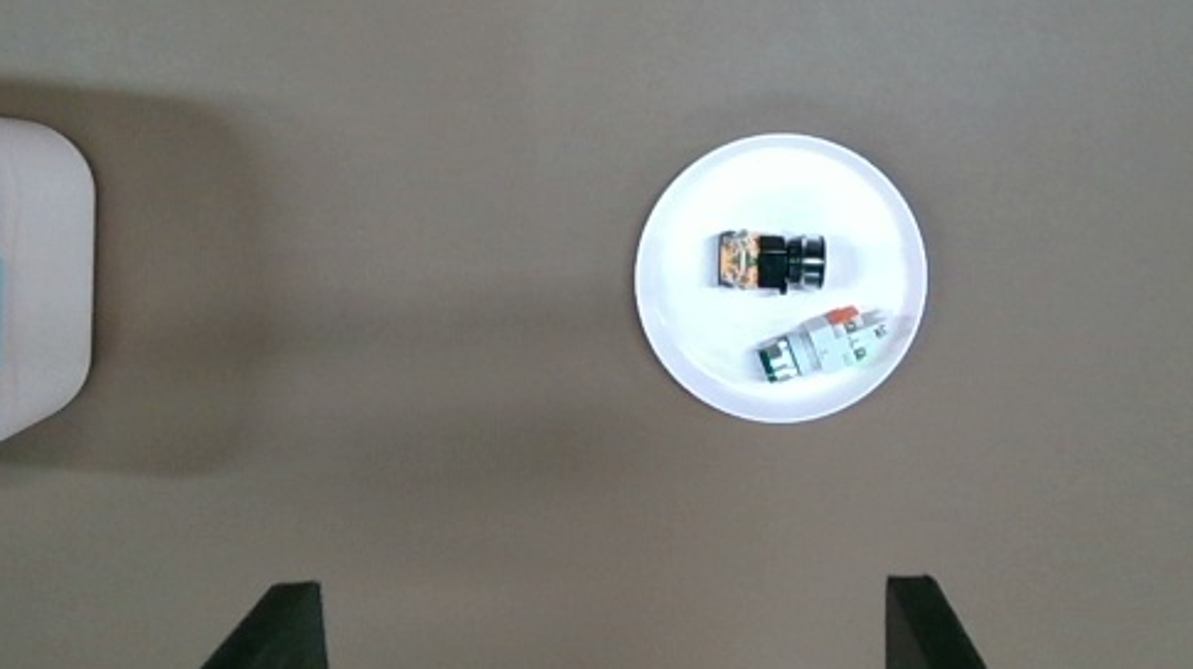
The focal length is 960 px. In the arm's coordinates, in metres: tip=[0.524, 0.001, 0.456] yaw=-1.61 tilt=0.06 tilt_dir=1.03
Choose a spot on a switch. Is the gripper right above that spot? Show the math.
Switch: pixel (768, 259)
Spot straight below the gripper: (681, 280)
Offset right in the image ≈ 0.054 m
Offset up in the image ≈ 0.015 m
Image right, in the arm's axes = (cos(yaw), sin(yaw)) = (cos(-1.61), sin(-1.61)) = (-0.039, -0.999)
Image up, in the arm's axes = (-sin(yaw), cos(yaw)) = (0.999, -0.039)
Move = offset right × image right + offset up × image up = 0.054 × (-0.039, -0.999) + 0.015 × (0.999, -0.039) = (0.013, -0.055) m
Target = tip + move = (0.524, 0.001) + (0.013, -0.055) = (0.537, -0.054) m
Distance to move = √(0.013² + (-0.055)²) = 0.057 m
Lined up (within 0.02 m)? 0.057 ≥ 0.02, so no
